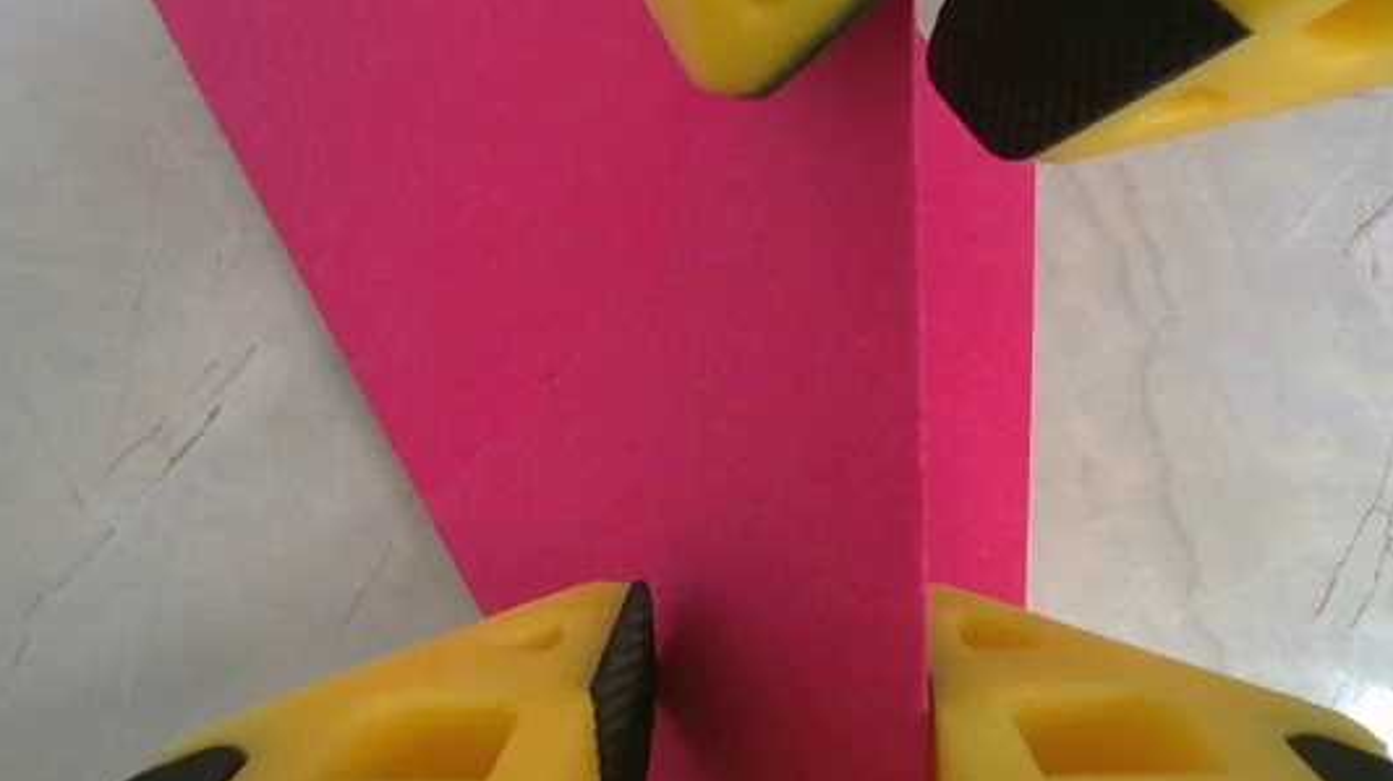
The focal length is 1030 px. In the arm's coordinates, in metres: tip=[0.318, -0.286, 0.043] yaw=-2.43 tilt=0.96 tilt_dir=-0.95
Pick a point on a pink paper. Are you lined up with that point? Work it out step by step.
Pink paper: at (667, 333)
Where the gripper would land if lowered straight down: (762, 639)
Gap right in the image ≈ -0.010 m
Gap up in the image ≈ 0.026 m
Image right, in the arm's axes = (cos(yaw), sin(yaw)) = (cos(-2.43), sin(-2.43)) = (-0.757, -0.653)
Image up, in the arm's axes = (-sin(yaw), cos(yaw)) = (0.653, -0.757)
Move = gap right * image right + gap up * image up = -0.010 * (-0.757, -0.653) + 0.026 * (0.653, -0.757) = (0.025, -0.013) m
New position = tip + move = (0.318, -0.286) + (0.025, -0.013) = (0.343, -0.299) m
Distance to move = sqrt(0.025^2 + (-0.013)^2) = 0.028 m
Lined up (within 0.02 m)? 0.028 >= 0.02, so no
